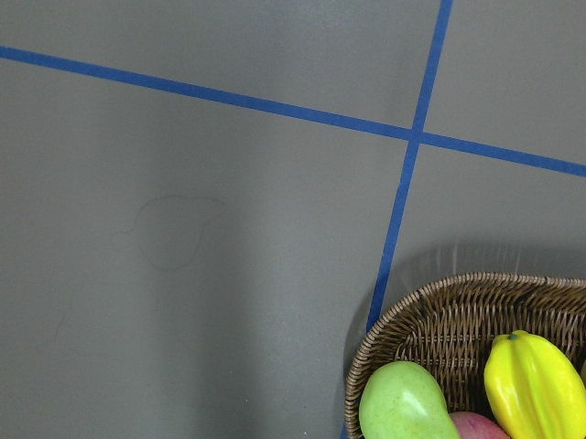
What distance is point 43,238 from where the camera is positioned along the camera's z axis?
1.257 ft

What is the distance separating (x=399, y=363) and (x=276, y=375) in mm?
117

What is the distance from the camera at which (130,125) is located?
372mm

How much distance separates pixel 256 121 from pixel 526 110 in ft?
0.782

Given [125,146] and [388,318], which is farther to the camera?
[125,146]

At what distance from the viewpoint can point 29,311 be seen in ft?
1.281

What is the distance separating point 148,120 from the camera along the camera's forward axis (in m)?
0.372

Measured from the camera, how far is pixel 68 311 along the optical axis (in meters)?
0.391

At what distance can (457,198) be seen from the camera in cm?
38.1

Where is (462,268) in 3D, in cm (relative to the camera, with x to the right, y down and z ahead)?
(15.5, 4.6, 38.7)

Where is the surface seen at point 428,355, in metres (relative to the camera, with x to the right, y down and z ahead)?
(0.123, 0.125, 0.385)

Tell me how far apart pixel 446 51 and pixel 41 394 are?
48.7 centimetres

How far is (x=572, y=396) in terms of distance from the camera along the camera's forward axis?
324 mm

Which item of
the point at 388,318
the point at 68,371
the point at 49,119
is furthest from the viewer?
the point at 68,371

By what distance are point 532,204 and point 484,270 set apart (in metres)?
0.073

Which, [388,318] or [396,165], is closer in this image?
[388,318]

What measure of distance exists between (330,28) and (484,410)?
1.218 feet

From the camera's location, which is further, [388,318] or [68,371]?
[68,371]

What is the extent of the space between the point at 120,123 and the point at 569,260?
423mm

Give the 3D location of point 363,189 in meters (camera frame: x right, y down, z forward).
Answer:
(0.063, -0.025, 0.379)

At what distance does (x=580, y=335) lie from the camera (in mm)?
384

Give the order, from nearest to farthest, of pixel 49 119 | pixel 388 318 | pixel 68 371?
pixel 388 318 < pixel 49 119 < pixel 68 371

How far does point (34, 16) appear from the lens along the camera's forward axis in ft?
1.188
